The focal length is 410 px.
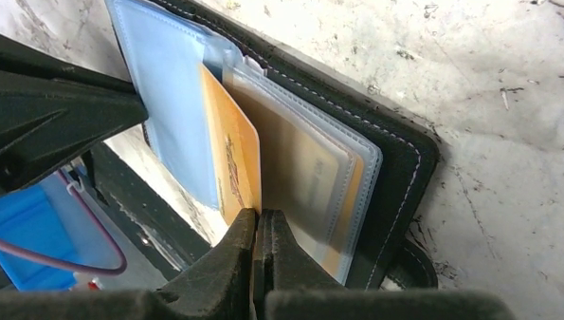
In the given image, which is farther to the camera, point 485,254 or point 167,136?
point 167,136

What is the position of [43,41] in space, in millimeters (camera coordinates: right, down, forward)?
(-182, -90, 310)

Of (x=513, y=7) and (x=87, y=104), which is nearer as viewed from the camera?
(x=513, y=7)

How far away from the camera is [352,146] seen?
0.12 meters

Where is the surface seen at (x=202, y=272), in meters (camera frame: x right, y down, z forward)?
(-0.017, 0.024, 0.086)

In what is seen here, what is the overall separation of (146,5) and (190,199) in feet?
0.40

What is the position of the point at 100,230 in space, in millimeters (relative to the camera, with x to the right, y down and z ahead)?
(-208, 81, 468)

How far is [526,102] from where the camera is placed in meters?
0.09

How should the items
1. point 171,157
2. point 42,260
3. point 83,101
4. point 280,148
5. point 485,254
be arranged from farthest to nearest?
1. point 42,260
2. point 171,157
3. point 83,101
4. point 280,148
5. point 485,254

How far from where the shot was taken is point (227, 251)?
10.0 centimetres

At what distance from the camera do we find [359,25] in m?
0.11

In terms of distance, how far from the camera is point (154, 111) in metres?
0.20

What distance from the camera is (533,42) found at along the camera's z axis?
3.15 inches

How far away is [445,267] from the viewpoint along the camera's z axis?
0.12 meters

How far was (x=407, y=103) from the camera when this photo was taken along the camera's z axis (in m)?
0.11

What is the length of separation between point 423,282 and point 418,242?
0.59 inches

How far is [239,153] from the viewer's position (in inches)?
5.81

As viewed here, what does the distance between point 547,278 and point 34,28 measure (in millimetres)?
356

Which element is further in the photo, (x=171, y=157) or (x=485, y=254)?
(x=171, y=157)

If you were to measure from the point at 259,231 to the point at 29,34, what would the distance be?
307 millimetres

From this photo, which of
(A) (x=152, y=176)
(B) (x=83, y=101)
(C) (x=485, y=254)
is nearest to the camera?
(C) (x=485, y=254)

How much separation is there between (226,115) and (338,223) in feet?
0.18

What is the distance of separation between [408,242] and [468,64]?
62 millimetres
